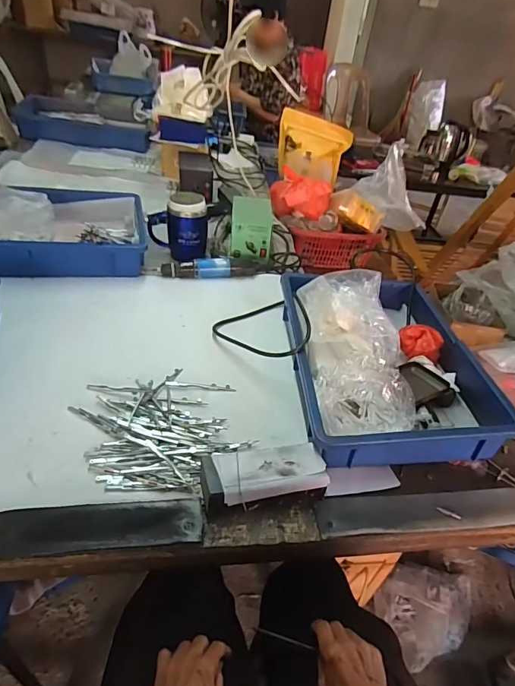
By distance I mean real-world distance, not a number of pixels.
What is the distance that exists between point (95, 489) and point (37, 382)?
0.222 m

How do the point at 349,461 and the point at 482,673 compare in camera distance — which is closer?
the point at 349,461

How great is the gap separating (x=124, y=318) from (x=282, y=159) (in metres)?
0.947

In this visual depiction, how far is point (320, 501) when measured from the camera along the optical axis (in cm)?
53.5

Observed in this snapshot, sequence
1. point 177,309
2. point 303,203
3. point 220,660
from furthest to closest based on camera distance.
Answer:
point 303,203 > point 177,309 > point 220,660

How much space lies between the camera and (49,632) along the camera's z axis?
38.40 inches

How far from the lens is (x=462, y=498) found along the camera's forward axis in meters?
0.570

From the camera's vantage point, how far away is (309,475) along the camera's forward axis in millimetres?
519

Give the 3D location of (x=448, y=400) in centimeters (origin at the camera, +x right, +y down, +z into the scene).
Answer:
(31.2, 9.7, 69.2)

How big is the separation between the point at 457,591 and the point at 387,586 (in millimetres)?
218

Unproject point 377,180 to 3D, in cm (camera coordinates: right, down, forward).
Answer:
(35.0, -46.4, 132.2)

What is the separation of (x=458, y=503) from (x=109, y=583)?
3.031 feet

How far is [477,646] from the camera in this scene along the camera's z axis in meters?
1.008

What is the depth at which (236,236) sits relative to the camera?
3.403 feet

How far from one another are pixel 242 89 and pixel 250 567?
2.473 m

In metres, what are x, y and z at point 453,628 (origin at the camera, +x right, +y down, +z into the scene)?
(0.503, 0.733, 1.017)

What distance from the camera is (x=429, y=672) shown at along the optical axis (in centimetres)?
97.1

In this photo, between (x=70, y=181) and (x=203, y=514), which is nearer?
(x=203, y=514)

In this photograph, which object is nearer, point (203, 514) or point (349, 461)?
point (203, 514)

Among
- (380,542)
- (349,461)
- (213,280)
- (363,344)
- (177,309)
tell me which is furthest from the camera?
(213,280)

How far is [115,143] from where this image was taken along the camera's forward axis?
5.602 ft

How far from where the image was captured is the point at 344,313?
0.711m

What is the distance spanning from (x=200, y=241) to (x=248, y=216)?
0.124 m
